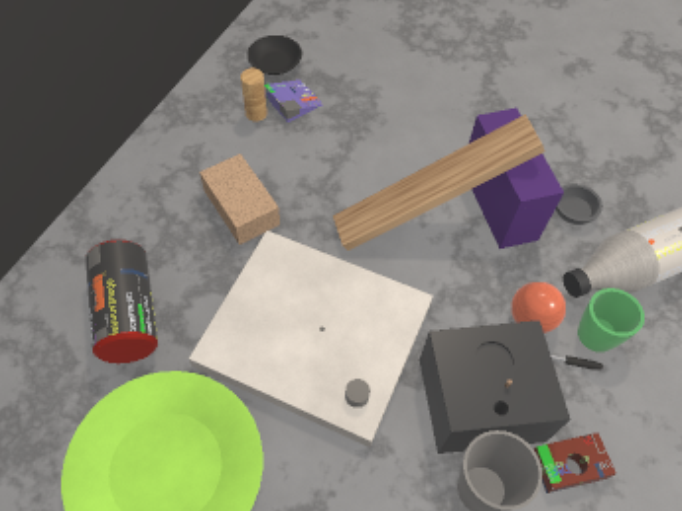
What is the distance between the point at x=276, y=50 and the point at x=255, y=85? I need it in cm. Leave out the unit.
15
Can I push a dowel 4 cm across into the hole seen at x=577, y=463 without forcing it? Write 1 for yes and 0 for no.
0
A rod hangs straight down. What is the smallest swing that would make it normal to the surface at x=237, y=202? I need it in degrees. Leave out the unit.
1
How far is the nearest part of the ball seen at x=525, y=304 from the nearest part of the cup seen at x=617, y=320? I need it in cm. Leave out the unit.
2
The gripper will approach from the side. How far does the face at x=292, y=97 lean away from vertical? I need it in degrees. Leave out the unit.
71
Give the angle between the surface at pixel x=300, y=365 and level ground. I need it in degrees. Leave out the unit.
0
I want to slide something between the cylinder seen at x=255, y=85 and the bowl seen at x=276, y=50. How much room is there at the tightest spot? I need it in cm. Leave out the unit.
5
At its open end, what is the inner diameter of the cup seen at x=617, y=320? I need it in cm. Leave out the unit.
5
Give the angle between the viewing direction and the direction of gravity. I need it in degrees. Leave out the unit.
32
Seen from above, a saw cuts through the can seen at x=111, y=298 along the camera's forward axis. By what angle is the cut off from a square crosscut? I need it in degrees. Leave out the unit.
75
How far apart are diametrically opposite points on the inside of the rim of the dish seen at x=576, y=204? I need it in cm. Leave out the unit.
5
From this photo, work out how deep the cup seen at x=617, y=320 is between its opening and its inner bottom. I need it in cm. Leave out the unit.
5
